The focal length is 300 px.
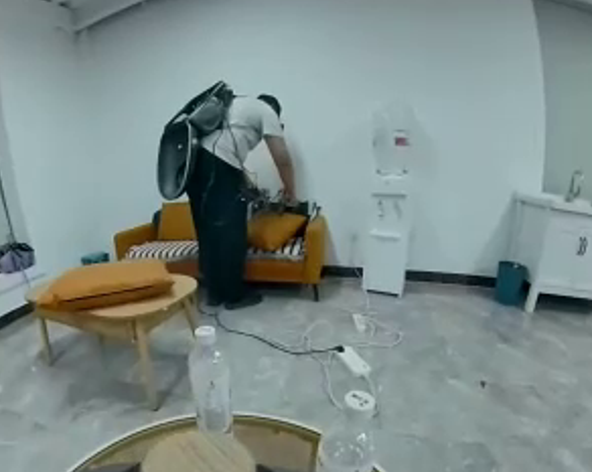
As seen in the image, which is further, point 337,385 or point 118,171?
point 118,171

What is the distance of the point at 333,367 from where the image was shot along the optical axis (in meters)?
1.460

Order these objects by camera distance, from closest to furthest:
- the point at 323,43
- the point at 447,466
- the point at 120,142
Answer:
the point at 447,466
the point at 323,43
the point at 120,142

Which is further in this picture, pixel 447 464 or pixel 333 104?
pixel 333 104

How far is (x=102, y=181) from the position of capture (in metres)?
2.903

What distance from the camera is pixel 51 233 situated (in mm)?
2311

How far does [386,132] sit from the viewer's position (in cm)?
230.3

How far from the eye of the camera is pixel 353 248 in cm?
279.4

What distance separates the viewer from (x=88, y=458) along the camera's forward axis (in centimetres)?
35.5

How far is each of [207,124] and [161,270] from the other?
977mm

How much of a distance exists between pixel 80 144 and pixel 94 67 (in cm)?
82.6

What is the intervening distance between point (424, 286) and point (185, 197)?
2.239 metres

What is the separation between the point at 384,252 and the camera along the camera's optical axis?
7.859 feet

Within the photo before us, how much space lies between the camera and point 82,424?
35.46 inches

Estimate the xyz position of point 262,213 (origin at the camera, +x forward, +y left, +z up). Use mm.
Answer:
(2611, 269, 187)

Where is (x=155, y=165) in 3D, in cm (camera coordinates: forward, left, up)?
(281.9, 130.1, 73.5)

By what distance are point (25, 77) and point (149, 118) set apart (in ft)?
3.917

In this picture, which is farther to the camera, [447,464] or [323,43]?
[323,43]

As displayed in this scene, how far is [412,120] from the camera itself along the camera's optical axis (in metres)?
2.309

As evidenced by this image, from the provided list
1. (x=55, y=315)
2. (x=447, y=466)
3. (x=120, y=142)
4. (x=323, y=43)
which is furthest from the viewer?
(x=120, y=142)

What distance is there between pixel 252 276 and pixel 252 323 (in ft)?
1.424

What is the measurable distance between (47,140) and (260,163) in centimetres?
195.9

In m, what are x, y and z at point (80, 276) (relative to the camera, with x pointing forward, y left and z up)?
(1.118, 0.921, -0.137)
